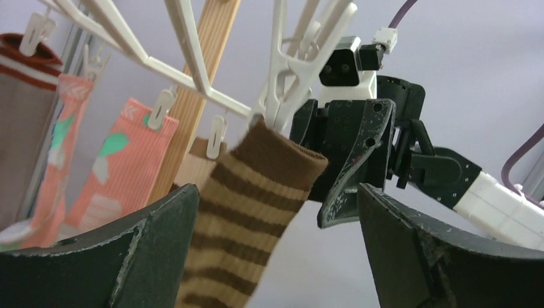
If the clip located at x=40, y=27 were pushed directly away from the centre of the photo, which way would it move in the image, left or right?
Left

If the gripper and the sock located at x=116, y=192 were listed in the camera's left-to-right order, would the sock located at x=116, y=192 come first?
Yes

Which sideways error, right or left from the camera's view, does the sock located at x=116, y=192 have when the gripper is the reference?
Left

